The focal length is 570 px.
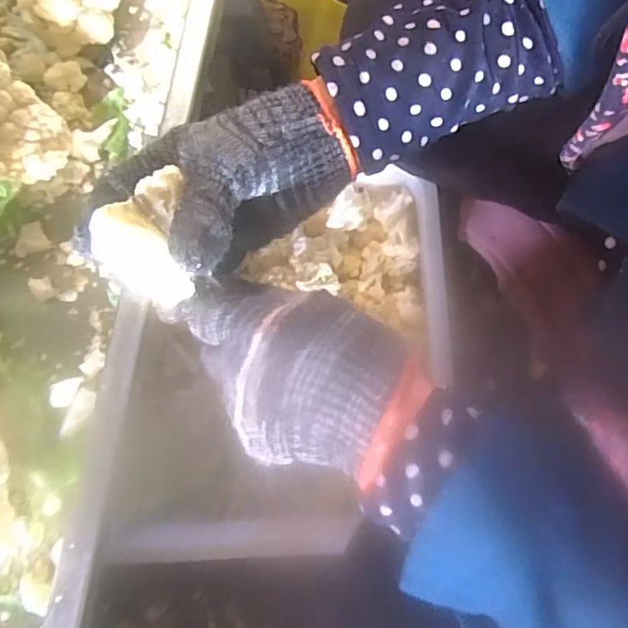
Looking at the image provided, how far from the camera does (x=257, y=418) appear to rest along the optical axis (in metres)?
0.294

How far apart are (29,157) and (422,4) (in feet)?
0.927

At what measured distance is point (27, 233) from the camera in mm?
446

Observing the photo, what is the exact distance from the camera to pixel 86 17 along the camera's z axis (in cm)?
42.5

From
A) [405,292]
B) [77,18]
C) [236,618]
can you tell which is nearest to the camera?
[77,18]

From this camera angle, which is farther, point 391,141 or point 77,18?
point 77,18

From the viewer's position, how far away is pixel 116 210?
29.9 centimetres

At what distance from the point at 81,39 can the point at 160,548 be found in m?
0.440

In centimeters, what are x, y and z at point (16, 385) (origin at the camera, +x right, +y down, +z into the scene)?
(-20.6, 4.4, 43.6)

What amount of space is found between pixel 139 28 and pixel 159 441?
1.245 ft

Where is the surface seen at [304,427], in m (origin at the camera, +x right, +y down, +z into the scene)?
(-0.003, 0.052, 0.293)

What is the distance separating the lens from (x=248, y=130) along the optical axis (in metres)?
0.281

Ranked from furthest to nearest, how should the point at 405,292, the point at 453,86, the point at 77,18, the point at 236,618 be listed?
the point at 236,618 > the point at 405,292 > the point at 77,18 > the point at 453,86

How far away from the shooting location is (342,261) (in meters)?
0.600

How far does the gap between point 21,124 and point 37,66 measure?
0.093 metres

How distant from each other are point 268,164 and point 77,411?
24.0 centimetres

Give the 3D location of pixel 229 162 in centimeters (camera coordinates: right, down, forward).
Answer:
(-4.1, -7.6, 27.5)

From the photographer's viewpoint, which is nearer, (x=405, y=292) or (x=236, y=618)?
(x=405, y=292)

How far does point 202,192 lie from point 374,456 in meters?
0.151

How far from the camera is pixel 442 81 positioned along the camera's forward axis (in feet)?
0.971

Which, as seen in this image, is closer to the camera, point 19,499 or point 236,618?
point 19,499

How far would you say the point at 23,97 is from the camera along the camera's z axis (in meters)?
0.392

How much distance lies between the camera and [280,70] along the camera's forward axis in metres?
0.854
